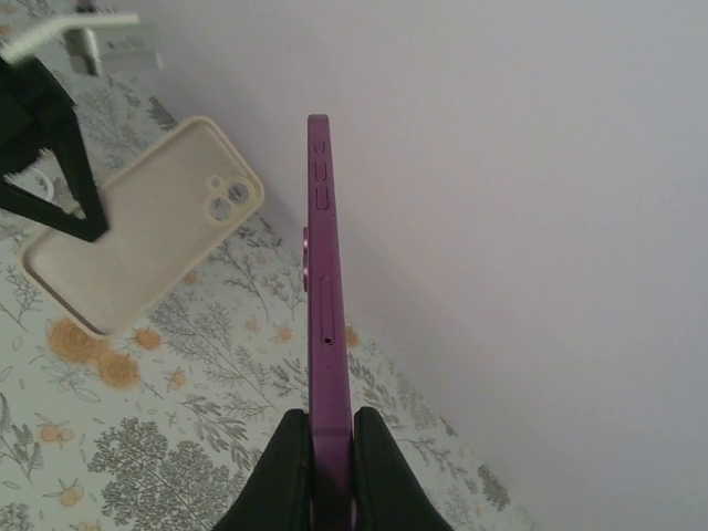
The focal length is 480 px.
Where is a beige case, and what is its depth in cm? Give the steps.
Pixel: (180, 198)
Opposite edges: (57, 300), (241, 156)
Apparent size = √((241 − 57)² + (300 − 156)²) = 234 px
Actual size ≈ 15.1 cm
Depth = focal length × actual size / apparent size = 480 × 15.1 / 234 = 31.0 cm
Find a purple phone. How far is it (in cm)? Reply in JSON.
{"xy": [331, 408], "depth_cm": 8.6}
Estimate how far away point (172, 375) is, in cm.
42.0
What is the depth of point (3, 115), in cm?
21.8
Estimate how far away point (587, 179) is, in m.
0.388
